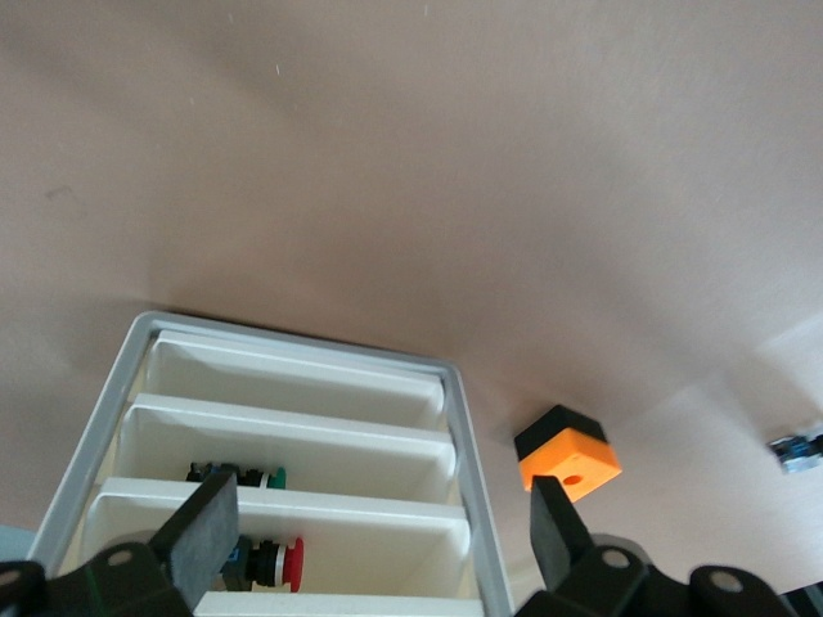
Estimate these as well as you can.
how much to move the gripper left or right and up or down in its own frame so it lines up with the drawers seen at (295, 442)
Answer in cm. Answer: Move the gripper 8.8 centimeters to the left and 6.3 centimeters down.
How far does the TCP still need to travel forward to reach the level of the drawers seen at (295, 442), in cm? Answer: 23.6 centimeters from the fingertips.
